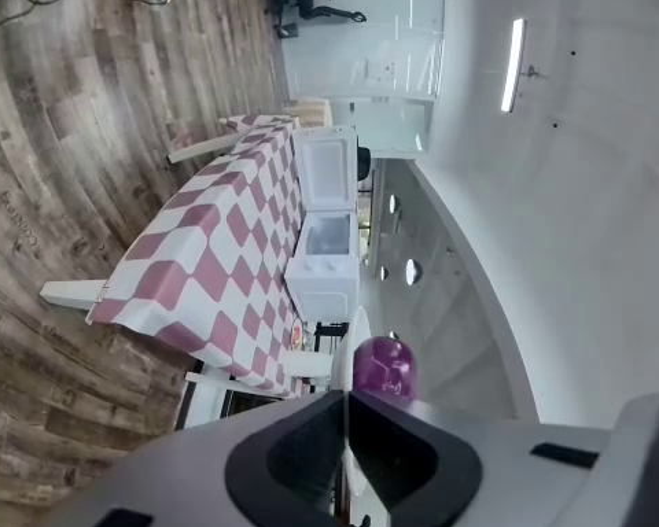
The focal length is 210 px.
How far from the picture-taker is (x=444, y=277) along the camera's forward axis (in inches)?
165.83

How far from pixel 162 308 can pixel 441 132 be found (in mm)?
4211

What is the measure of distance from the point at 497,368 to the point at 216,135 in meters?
4.335

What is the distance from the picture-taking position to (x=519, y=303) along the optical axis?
1243 millimetres

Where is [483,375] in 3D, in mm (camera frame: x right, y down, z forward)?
(2550, 1801, 2615)

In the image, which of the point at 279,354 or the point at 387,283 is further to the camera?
the point at 387,283

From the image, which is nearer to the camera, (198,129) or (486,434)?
(486,434)

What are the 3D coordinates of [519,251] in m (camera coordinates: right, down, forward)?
(1.940, -0.167, 1.672)

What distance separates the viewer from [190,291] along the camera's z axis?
10.60 inches

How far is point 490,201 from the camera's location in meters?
2.447

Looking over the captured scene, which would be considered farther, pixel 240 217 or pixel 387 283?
pixel 387 283

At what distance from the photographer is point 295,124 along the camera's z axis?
2.661 feet

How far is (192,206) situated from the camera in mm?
342

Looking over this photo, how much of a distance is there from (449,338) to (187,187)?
4800 millimetres

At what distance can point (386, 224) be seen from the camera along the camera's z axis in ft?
19.456

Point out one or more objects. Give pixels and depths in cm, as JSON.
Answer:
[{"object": "eggplant", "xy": [380, 365], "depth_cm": 10.6}]

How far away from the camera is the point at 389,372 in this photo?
10.4 centimetres

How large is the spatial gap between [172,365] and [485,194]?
3.929m
